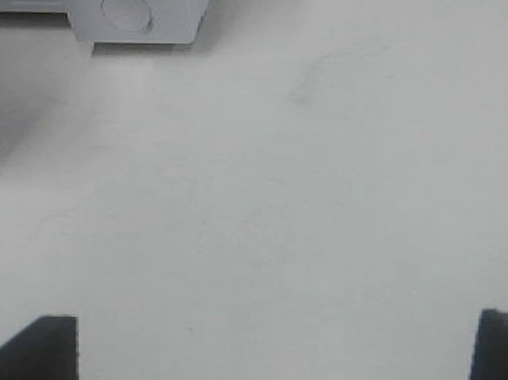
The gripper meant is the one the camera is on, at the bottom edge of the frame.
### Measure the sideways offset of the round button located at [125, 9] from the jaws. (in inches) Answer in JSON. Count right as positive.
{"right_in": -3.9}

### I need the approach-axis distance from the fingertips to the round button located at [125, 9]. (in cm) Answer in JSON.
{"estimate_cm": 42.0}

